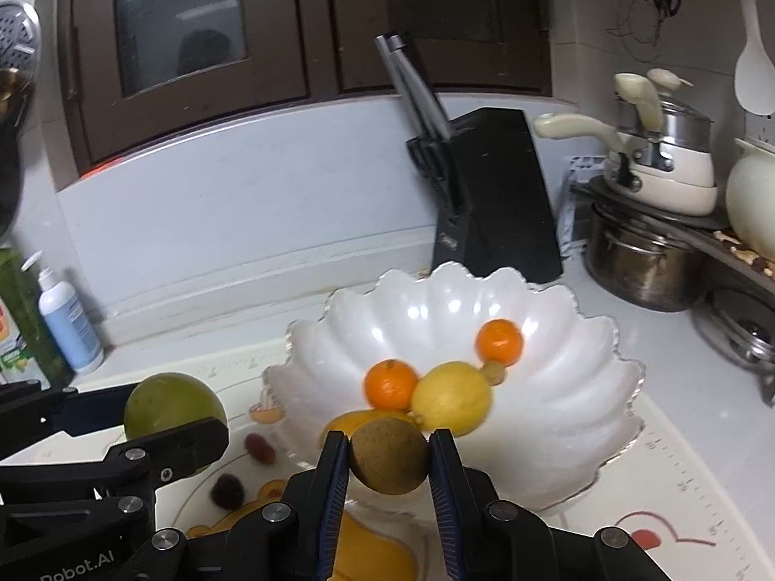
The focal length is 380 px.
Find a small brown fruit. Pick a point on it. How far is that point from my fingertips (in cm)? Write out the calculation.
Where the fingertips would meet: pixel (390, 445), depth ≈ 12.9 cm
Small brown fruit: pixel (390, 456), depth ≈ 11.0 cm
Forward = object depth - fingertip depth = 11.0 - 12.9 = -1.9 cm
Right of the fingertips ≈ 0.0 cm
Down from the fingertips ≈ -0.2 cm
Straight-line distance = sqrt(forward^2 + right^2 + down^2) = sqrt((-1.9)^2 + 0.0^2 + (-0.2)^2) = 1.9 cm
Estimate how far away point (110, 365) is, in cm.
42.2
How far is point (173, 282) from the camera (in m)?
0.457
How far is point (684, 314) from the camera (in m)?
0.399
